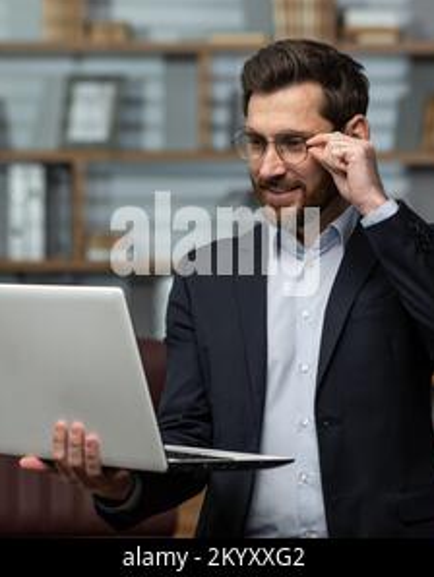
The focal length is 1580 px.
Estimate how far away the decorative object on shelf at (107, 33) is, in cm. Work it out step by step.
Opposite edges: (86, 32), (133, 32)
Physical size ≈ 16.1 cm
Apparent size = 133 - 86 = 47 px
Distance from the camera = focal length × physical size / apparent size = 1580 × 16.1 / 47 = 541.2 cm
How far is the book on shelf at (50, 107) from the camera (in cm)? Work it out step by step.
Opposite edges: (52, 75), (44, 149)
Physical size ≈ 25.1 cm
Apparent size = √((52 - 44)² + (149 - 75)²) = 74 px
Distance from the camera = focal length × physical size / apparent size = 1580 × 25.1 / 74 = 535.9 cm
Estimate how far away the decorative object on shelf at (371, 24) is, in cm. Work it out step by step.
Opposite edges: (341, 26), (400, 28)
Physical size ≈ 19.8 cm
Apparent size = √((400 - 341)² + (28 - 26)²) = 59 px
Distance from the camera = focal length × physical size / apparent size = 1580 × 19.8 / 59 = 530.2 cm
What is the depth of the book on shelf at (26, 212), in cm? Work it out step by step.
Opposite edges: (26, 163), (26, 261)
Physical size ≈ 33.0 cm
Apparent size = 261 - 163 = 98 px
Distance from the camera = focal length × physical size / apparent size = 1580 × 33.0 / 98 = 532.0 cm
